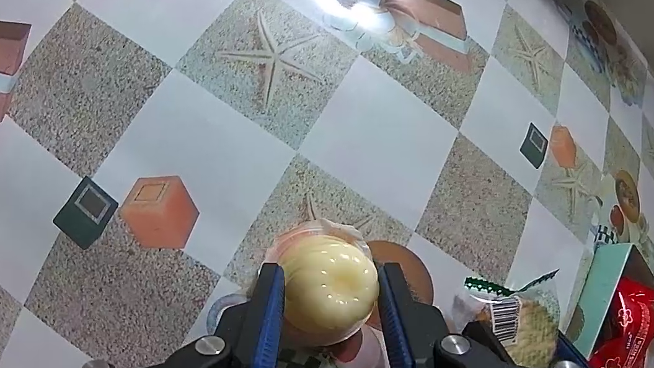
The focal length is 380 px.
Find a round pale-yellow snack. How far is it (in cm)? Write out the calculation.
Pixel: (330, 280)
Endpoints: (325, 235), (333, 331)
Size in the image = √((333 - 325)² + (331 - 235)²) = 96 px
Physical size ≈ 3.2 cm
Depth = focal length × physical size / size in the image = 380 × 3.2 / 96 = 12.7 cm
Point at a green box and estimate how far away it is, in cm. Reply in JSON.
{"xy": [615, 260], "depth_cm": 19.5}
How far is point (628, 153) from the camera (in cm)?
25.8
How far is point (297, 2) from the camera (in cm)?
17.7
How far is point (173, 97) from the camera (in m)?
0.150
